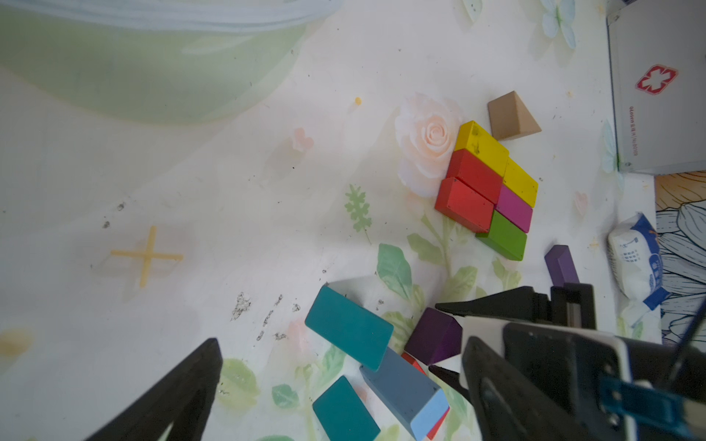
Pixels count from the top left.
Prompt: The tan triangle — how far ahead of the fingertips along the approach axis?
a: 54 millimetres
b: 106 millimetres
c: 212 millimetres
Response: c: 212 millimetres

Prompt: How far do I need to slide sideways to line up with the tan triangle?
a: left by 175 millimetres
b: right by 175 millimetres
Response: b: right by 175 millimetres

Prompt: In the direction the gripper is pointing, how far off is the brick slab?
a: 85 millimetres
b: 171 millimetres
c: 42 millimetres
d: 343 millimetres
Response: b: 171 millimetres

